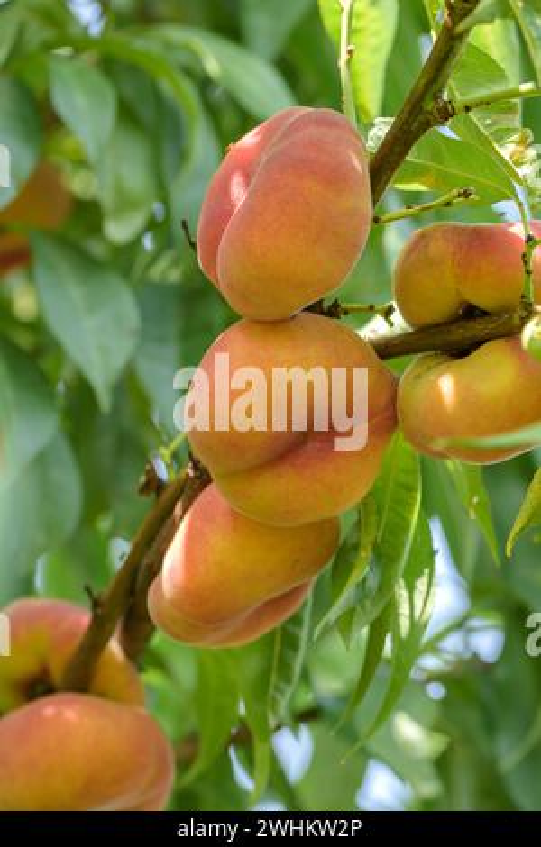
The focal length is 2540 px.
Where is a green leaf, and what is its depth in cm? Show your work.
Location: (408, 619)
Endpoints: (365, 739), (424, 516)
Span in the image = sqrt((424 - 365)^2 + (739 - 516)^2) = 231 px
True span: about 7.4 cm
Distance = focal length * true span / span in the image = 2540 * 7.4 / 231 = 81.4 cm
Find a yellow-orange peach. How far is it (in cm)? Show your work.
Location: (285, 213)
Endpoints: (240, 314), (332, 110)
Span in the image = sqrt((332 - 240)^2 + (314 - 110)^2) = 224 px
True span: about 6.2 cm
Distance = focal length * true span / span in the image = 2540 * 6.2 / 224 = 70.3 cm
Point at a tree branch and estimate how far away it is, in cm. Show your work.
Location: (119, 591)
Endpoints: (69, 689), (183, 473)
Span in the image = sqrt((183 - 69)^2 + (689 - 473)^2) = 244 px
True span: about 8.2 cm
Distance = focal length * true span / span in the image = 2540 * 8.2 / 244 = 85.4 cm
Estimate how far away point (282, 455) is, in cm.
72.2
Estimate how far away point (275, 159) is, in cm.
71.0
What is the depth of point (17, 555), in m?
1.051
